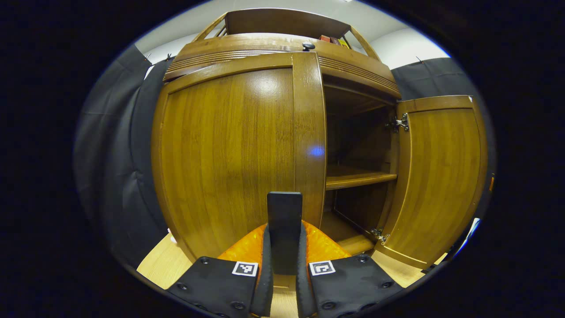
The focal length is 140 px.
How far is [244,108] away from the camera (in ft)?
0.573

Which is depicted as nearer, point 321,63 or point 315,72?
point 315,72

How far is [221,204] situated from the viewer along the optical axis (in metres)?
0.191

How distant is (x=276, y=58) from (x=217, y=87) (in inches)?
3.99

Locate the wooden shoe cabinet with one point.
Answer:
[246,44]

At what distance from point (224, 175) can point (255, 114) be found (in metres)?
0.103

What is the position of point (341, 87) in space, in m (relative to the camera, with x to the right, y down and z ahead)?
(0.124, -0.174, 0.239)

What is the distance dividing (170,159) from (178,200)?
0.275 ft

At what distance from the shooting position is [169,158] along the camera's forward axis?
7.35 inches

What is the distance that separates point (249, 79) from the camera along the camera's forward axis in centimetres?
16.7

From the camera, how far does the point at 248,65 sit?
161 millimetres

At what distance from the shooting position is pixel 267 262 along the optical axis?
0.071 m

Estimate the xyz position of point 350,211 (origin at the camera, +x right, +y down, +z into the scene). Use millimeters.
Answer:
(286, 240, 509)

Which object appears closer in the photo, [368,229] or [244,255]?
[244,255]

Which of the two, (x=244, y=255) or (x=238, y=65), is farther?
(x=238, y=65)

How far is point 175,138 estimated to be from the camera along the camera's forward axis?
0.184m

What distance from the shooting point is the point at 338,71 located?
0.219 meters

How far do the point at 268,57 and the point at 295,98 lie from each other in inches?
3.78

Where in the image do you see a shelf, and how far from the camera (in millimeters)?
[359, 178], 286 millimeters
